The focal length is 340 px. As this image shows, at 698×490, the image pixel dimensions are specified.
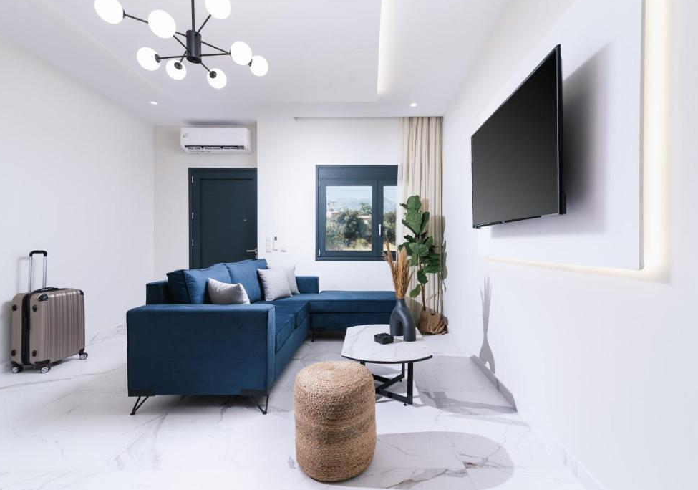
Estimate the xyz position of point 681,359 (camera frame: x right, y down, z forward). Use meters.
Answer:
(1.02, 0.35, 1.05)

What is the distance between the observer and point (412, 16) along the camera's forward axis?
254cm

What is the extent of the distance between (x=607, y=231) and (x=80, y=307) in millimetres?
4058

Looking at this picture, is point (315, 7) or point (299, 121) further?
point (299, 121)

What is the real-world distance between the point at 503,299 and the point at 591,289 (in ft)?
3.29

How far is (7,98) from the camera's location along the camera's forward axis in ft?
9.39

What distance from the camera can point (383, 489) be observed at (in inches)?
57.7

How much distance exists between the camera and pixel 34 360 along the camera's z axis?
2784 mm

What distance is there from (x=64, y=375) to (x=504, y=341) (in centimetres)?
351

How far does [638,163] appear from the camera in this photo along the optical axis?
3.86ft

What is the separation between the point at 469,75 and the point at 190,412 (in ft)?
12.3

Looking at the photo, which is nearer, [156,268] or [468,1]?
[468,1]

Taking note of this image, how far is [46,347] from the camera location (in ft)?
9.27

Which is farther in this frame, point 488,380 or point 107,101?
point 107,101

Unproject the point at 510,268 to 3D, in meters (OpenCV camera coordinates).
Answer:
(1.12, 0.16, 2.36)

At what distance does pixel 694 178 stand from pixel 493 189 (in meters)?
1.31

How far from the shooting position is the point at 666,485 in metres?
1.10

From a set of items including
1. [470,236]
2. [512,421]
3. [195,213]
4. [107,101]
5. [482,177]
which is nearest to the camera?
[512,421]

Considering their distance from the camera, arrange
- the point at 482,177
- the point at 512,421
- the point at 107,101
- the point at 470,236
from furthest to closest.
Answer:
the point at 107,101, the point at 470,236, the point at 482,177, the point at 512,421

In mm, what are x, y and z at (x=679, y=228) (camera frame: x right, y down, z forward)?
(1035, -50, 1074)

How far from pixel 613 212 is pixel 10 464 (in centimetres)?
293

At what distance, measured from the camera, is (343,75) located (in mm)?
3232

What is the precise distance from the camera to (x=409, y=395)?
2287 mm
